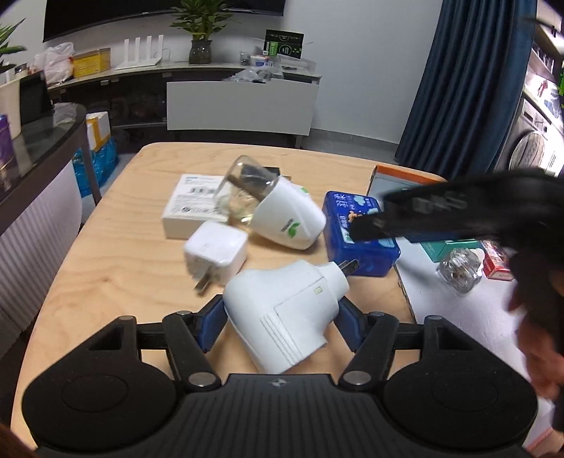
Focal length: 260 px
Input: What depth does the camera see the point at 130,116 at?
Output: 99.6 centimeters.
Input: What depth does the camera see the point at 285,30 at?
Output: 105.2 centimeters.
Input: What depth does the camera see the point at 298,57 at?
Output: 109.7 centimeters.
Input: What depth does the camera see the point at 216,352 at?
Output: 16.2 centimeters.
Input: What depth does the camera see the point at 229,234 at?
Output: 21.0 centimeters.
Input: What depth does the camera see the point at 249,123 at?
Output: 98.4 centimeters.
